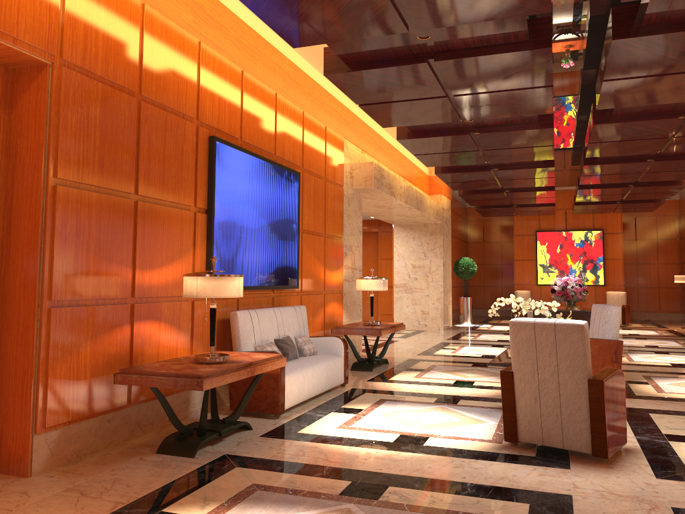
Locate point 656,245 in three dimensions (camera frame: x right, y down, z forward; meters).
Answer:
(10.49, 0.40, 19.80)

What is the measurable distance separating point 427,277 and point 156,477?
39.8 ft

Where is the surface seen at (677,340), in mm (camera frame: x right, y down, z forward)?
(7227, 2305, 12769)

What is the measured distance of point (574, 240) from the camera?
730 inches

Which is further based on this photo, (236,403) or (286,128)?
(286,128)

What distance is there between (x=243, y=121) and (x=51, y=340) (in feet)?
10.4

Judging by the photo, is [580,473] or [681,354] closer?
[580,473]

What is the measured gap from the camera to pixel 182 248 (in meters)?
5.17

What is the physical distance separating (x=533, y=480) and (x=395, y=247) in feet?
39.7

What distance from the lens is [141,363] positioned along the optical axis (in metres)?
4.62

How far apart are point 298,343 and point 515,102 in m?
3.67

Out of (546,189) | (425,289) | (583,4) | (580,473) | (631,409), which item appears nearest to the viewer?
(580,473)

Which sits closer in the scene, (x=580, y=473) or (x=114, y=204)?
(x=580, y=473)

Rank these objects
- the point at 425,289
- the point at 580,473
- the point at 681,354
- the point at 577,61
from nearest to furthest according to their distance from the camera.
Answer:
the point at 580,473 → the point at 577,61 → the point at 681,354 → the point at 425,289

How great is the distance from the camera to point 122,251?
14.6ft

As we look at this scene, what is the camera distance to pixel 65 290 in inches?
154

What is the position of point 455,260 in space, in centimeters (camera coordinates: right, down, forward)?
(364, 88, 1912)

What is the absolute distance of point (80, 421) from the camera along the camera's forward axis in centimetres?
405

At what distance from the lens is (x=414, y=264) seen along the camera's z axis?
15.5m

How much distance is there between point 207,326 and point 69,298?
1.70 meters

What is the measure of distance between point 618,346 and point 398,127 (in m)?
4.13

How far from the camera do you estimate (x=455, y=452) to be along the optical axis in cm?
428

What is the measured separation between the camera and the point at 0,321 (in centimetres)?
385
